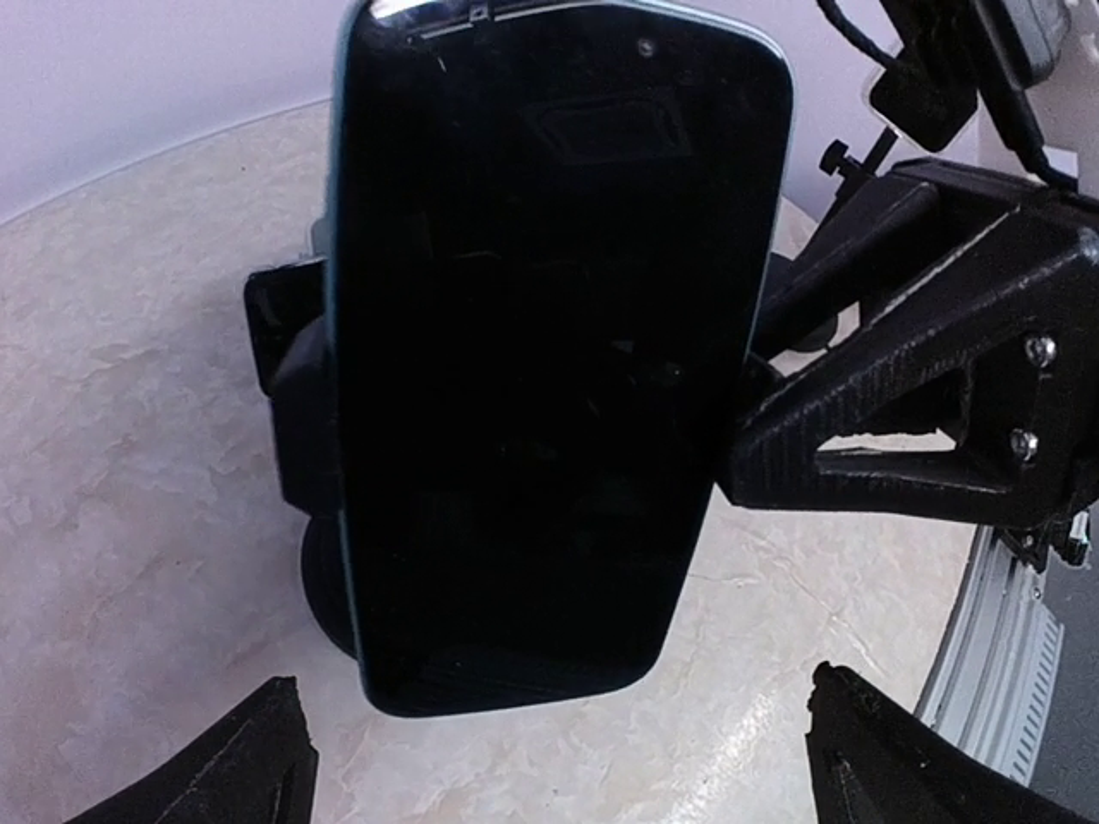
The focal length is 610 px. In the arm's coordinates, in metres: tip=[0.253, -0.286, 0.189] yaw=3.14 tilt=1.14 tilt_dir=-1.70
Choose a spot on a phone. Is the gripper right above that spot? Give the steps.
Phone: pixel (555, 181)
Where the gripper would land: (451, 775)
Gap right in the picture: about -0.015 m, ignoring height (the point only appears right of the landing spot because of the viewpoint)
Gap up in the picture: about 0.058 m
Picture right, in the arm's axes = (cos(yaw), sin(yaw)) = (cos(3.14), sin(3.14)) = (-1.000, 0.002)
Picture up, in the arm's axes = (-sin(yaw), cos(yaw)) = (-0.002, -1.000)
Move = gap right * picture right + gap up * picture up = -0.015 * (-1.000, 0.002) + 0.058 * (-0.002, -1.000) = (0.015, -0.058) m
New position = tip + move = (0.253, -0.286) + (0.015, -0.058) = (0.268, -0.344) m
Distance to move = sqrt(0.015^2 + (-0.058)^2) = 0.060 m
Lined up (within 0.02 m)? 0.060 >= 0.02, so no
